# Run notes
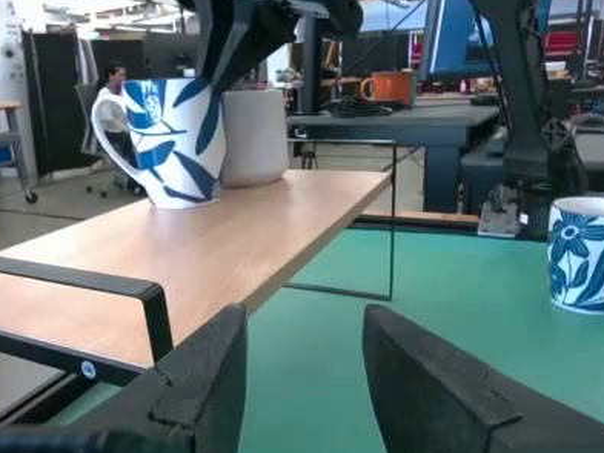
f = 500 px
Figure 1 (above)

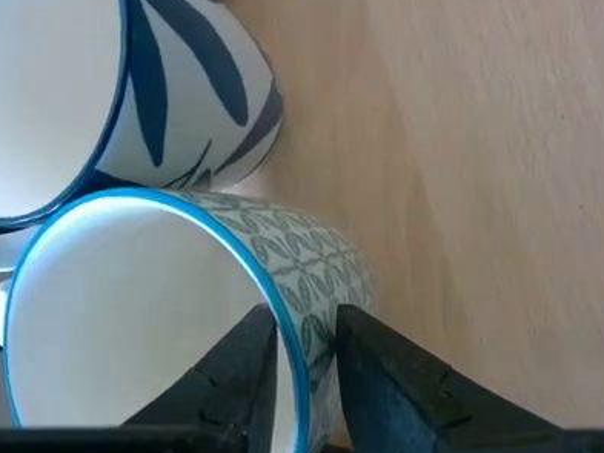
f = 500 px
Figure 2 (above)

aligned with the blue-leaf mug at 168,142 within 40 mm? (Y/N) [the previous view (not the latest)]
N
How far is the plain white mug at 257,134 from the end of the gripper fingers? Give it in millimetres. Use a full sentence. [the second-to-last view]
Measured from the fingertips, the plain white mug at 257,134 is 386 mm away.
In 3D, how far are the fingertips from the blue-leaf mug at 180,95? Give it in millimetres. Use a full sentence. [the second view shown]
The blue-leaf mug at 180,95 is located 62 mm from the end effector's fingertips.
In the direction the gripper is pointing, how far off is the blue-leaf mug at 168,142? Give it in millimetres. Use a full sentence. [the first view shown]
The fingertips would draw level with the blue-leaf mug at 168,142 after a forward move of 303 mm.
